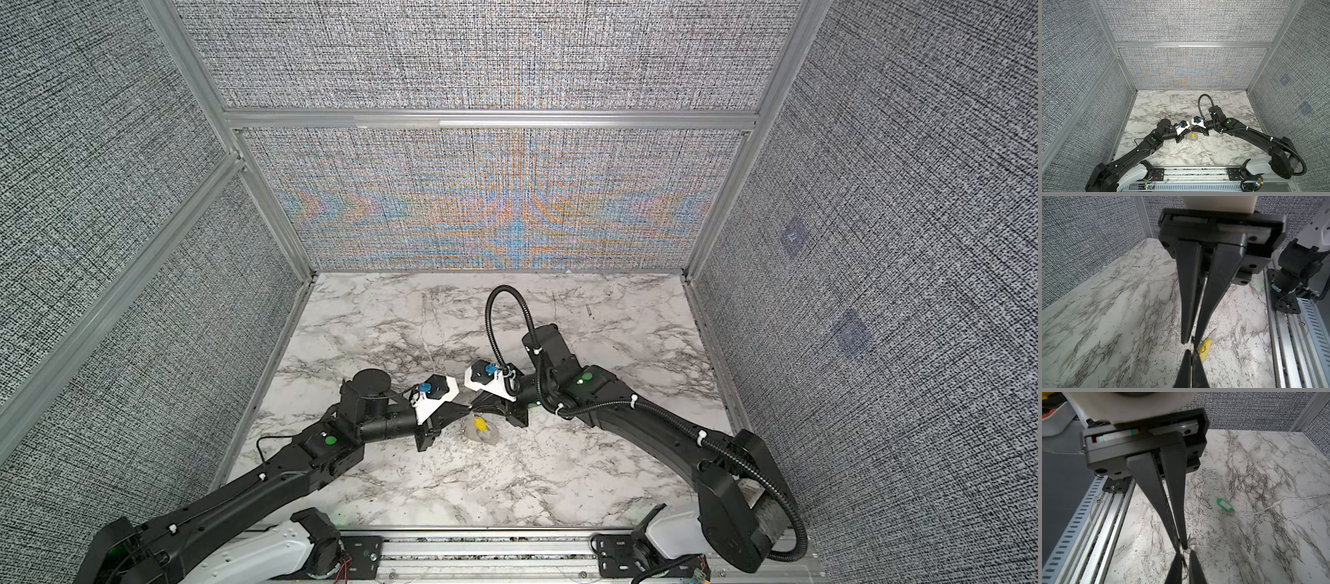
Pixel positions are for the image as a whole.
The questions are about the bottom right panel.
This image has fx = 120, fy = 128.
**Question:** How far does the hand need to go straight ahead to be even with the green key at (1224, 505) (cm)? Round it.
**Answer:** Approx. 21 cm

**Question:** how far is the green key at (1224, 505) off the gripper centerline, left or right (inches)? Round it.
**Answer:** Right by 4 in

